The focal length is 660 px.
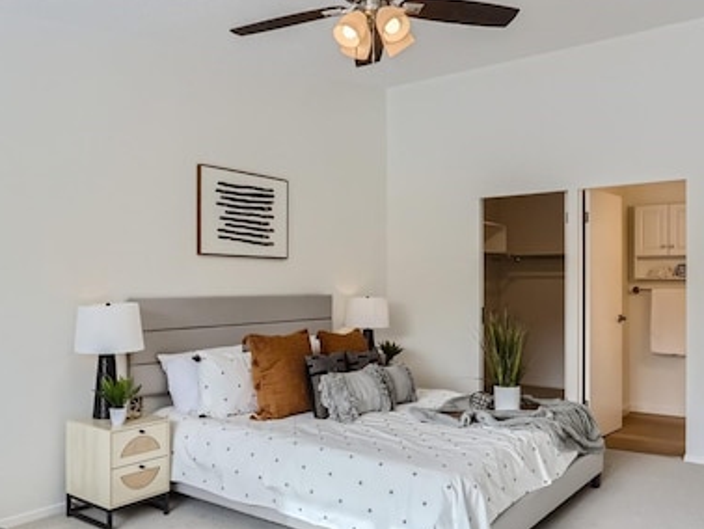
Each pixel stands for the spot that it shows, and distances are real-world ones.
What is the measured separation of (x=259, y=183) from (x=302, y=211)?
1.66 feet

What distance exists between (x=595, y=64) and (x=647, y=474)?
9.41ft

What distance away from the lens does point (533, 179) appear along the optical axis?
5.36 meters

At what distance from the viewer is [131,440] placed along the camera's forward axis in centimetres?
335

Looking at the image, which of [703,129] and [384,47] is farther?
[703,129]

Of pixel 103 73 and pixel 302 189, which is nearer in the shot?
pixel 103 73

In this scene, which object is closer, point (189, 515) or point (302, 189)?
point (189, 515)

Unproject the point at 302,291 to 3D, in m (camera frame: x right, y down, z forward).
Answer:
(-0.40, 0.22, 5.20)

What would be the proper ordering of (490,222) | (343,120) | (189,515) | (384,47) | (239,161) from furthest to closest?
(490,222), (343,120), (239,161), (189,515), (384,47)

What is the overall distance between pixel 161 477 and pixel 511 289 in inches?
185

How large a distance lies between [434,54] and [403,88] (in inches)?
36.4

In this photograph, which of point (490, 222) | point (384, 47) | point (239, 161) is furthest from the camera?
point (490, 222)

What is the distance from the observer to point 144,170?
160 inches

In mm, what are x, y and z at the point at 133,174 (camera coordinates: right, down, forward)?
(-1361, -560, 4005)

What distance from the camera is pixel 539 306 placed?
23.1 ft

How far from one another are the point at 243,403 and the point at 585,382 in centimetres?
277

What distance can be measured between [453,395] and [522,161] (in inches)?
78.8

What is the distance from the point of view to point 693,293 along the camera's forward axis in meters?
4.70

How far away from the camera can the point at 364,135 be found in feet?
19.1

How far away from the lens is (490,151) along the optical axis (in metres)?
5.54

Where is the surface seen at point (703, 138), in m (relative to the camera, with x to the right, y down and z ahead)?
(2.33, -0.83, 4.71)

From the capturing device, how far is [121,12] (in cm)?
366

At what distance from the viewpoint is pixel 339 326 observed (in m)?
5.53
